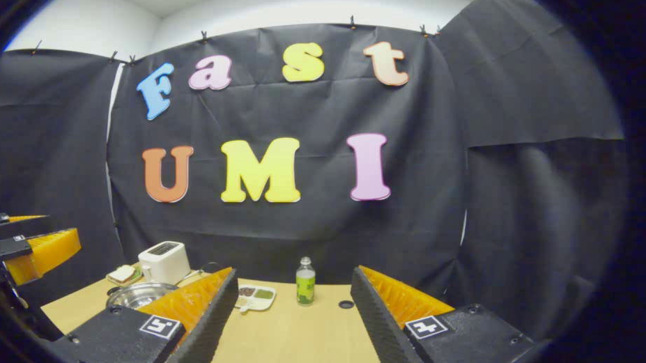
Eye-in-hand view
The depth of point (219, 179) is 92.6 centimeters.
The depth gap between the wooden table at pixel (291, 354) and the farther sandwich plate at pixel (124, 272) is 14.2 centimeters.
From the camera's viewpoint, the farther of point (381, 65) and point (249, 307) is point (381, 65).
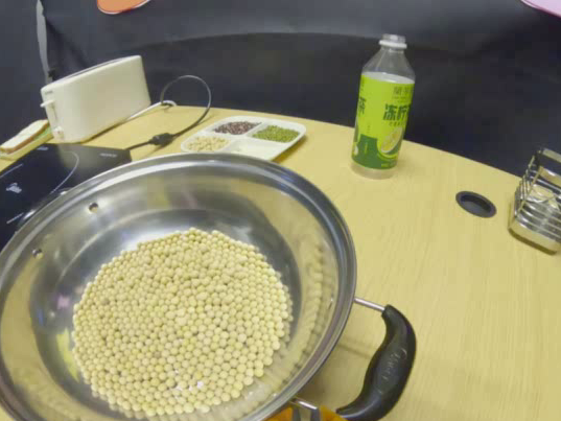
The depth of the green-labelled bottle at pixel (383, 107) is 36.3 centimeters.
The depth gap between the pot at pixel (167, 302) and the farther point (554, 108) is 21.4 centimeters.
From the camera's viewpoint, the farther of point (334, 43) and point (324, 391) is point (334, 43).
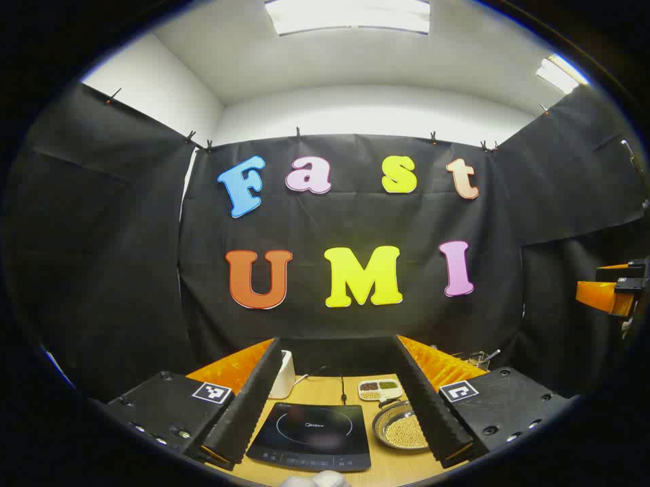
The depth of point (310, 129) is 113.2 centimeters.
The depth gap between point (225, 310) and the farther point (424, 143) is 15.2 centimeters.
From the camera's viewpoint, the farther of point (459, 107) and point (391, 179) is point (459, 107).
